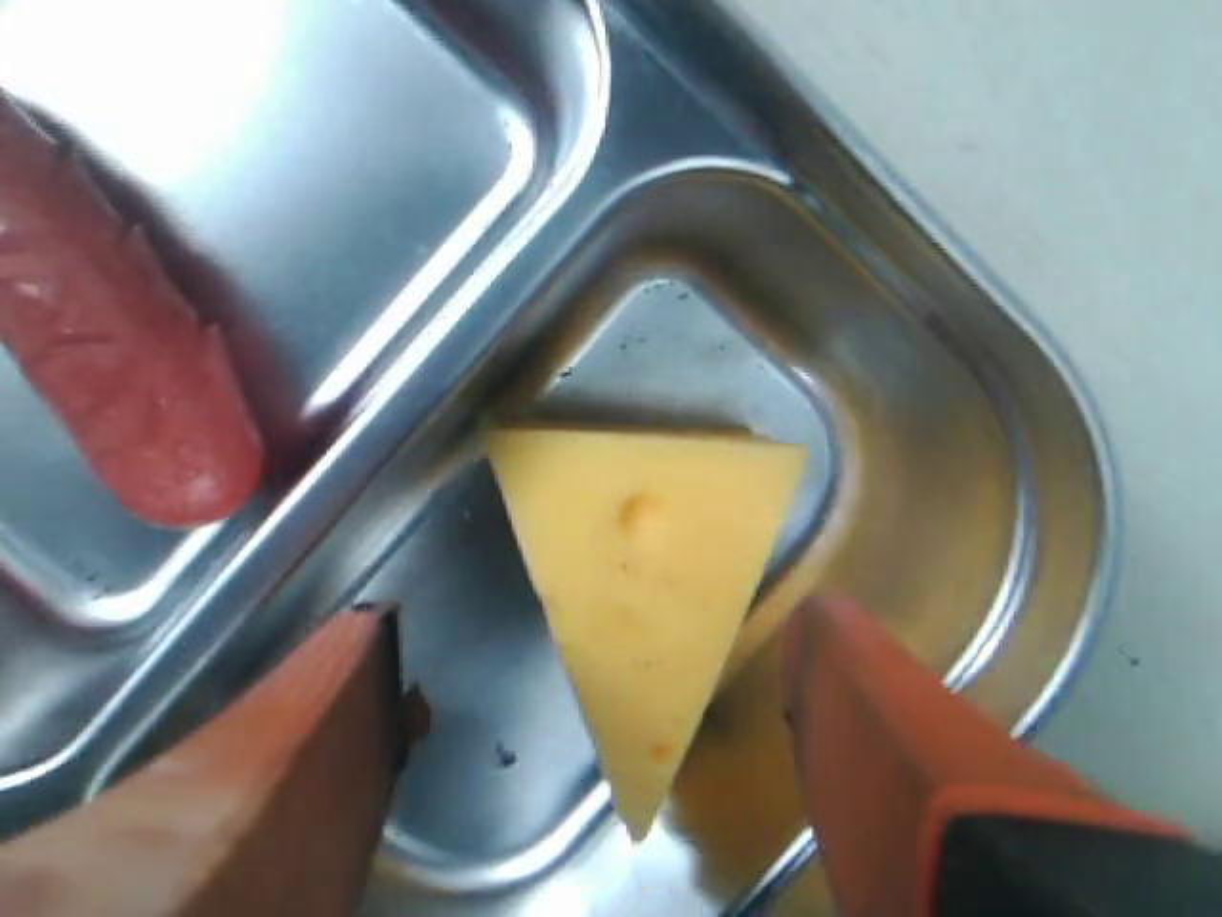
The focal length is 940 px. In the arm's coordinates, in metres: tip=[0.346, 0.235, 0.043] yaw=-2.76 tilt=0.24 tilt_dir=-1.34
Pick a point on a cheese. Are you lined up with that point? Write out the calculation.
Cheese: pixel (648, 575)
Going straight down, the gripper lands at: (593, 593)
Error right in the picture ≈ 0.009 m
Error up in the picture ≈ 0.003 m
Picture right, in the arm's axes = (cos(yaw), sin(yaw)) = (cos(-2.76), sin(-2.76)) = (-0.928, -0.372)
Picture up, in the arm's axes = (-sin(yaw), cos(yaw)) = (0.372, -0.928)
Move = error right × picture right + error up × picture up = 0.009 × (-0.928, -0.372) + 0.003 × (0.372, -0.928) = (-0.007, -0.006) m
Goal = tip + move = (0.346, 0.235) + (-0.007, -0.006) = (0.339, 0.229) m
Length of the move = √((-0.007)² + (-0.006)²) = 0.009 m
Lined up (within 0.02 m)? 0.009 < 0.02, so yes
